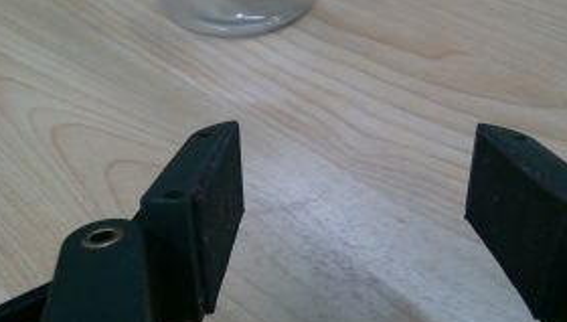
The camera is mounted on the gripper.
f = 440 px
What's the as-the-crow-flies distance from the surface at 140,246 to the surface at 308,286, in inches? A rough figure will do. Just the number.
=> 3
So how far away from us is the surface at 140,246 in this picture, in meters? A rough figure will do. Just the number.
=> 0.07
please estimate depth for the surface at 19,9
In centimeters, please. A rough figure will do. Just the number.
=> 21
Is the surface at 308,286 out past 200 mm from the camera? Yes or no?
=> no
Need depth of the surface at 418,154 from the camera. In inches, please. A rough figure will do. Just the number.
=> 6
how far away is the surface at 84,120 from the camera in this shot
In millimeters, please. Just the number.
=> 170
